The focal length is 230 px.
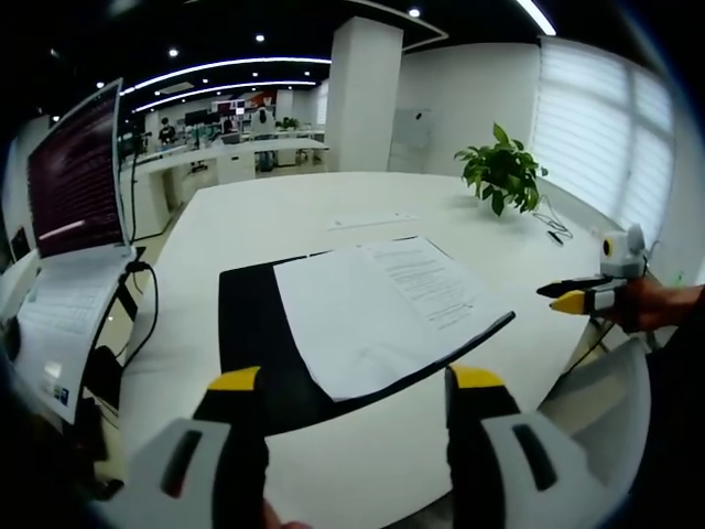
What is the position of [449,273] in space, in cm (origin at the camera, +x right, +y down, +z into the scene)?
(19.5, 1.9, 45.0)

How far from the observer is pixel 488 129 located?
2048 millimetres

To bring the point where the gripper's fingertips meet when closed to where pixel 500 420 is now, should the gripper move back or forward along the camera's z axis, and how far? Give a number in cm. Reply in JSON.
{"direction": "back", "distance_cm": 6.1}

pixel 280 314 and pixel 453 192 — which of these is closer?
pixel 280 314

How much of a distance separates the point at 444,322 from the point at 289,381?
0.800 ft

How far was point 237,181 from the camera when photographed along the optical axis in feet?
6.579

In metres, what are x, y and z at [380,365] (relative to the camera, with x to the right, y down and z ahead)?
(0.033, 0.129, 0.276)

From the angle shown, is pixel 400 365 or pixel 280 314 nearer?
pixel 400 365

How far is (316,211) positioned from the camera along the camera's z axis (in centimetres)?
68.1

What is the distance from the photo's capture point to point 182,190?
255.1cm

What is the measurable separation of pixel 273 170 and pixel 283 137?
0.779 metres

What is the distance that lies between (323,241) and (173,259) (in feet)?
1.224

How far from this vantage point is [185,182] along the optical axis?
11.478 ft

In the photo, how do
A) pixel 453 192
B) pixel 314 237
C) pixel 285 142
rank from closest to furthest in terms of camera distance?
pixel 314 237, pixel 453 192, pixel 285 142

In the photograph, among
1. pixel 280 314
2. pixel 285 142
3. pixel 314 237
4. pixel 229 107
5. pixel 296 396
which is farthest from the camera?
pixel 229 107

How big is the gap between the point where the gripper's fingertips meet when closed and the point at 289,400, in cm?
17.2

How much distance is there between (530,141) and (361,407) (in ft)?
9.004

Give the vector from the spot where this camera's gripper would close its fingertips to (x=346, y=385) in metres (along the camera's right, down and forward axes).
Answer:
(-0.014, 0.086, 0.136)

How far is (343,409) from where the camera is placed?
0.752ft

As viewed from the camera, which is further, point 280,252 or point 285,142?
point 285,142

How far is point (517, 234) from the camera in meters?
0.720

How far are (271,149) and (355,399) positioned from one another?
235.4cm

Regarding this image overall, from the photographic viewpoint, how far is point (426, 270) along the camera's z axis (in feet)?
1.488

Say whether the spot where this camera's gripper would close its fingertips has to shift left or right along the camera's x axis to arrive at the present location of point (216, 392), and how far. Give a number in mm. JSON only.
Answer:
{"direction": "left", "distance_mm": 60}

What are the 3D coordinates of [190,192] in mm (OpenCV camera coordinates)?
(-2728, -1193, 2998)

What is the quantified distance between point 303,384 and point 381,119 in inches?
124.14

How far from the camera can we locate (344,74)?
6.968ft
